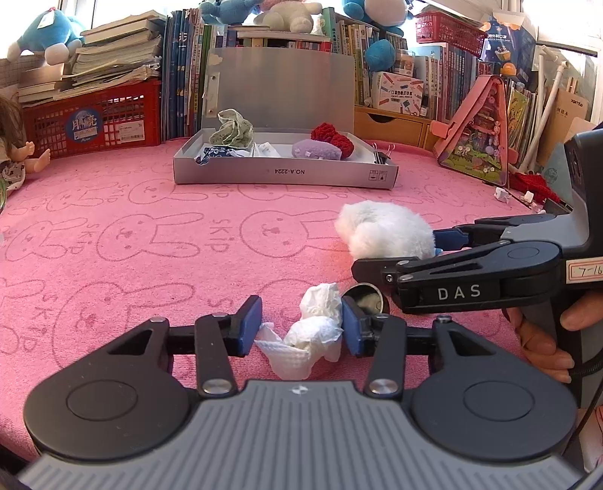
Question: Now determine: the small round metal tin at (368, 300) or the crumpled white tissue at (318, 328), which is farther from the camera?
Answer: small round metal tin

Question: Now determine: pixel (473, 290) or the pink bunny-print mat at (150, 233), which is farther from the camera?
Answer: pink bunny-print mat at (150, 233)

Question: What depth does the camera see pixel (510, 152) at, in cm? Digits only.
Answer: 49.7

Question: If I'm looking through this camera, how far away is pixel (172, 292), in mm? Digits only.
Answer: 174

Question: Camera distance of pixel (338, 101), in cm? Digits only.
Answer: 54.3

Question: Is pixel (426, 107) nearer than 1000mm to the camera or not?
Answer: Yes.

